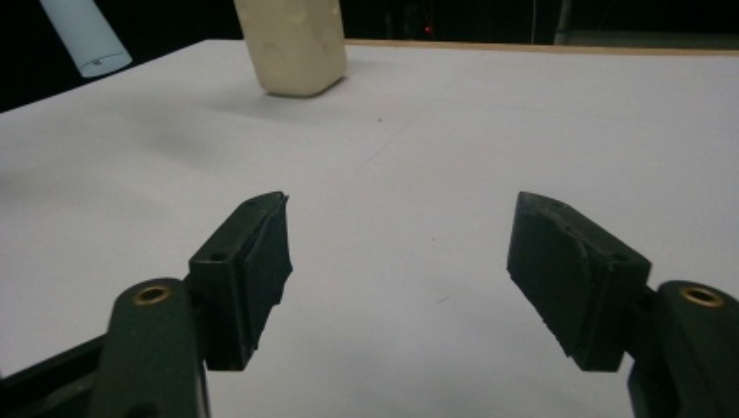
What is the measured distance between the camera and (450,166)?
0.25 metres

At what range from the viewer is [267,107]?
0.38 meters

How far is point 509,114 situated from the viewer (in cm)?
30.4

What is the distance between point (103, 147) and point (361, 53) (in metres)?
0.32

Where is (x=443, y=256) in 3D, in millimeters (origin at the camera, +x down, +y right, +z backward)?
(24, 37, -190)

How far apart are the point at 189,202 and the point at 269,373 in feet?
0.50

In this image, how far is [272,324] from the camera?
170 millimetres

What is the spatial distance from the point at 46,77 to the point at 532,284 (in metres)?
0.84

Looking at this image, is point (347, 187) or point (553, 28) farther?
point (553, 28)

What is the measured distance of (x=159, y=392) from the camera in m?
0.05

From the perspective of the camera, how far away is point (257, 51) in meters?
0.37

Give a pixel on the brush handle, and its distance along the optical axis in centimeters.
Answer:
(88, 33), 22.4 centimeters

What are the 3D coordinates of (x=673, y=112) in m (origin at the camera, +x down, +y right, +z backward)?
(-0.070, 0.221, -0.272)

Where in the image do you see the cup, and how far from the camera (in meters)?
(291,44), 0.349 meters

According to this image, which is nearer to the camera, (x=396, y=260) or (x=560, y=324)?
(x=560, y=324)

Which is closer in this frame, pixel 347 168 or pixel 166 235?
pixel 166 235

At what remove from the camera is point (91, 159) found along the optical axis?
1.095 feet

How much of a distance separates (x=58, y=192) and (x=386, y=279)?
0.28m

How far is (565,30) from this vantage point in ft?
4.76
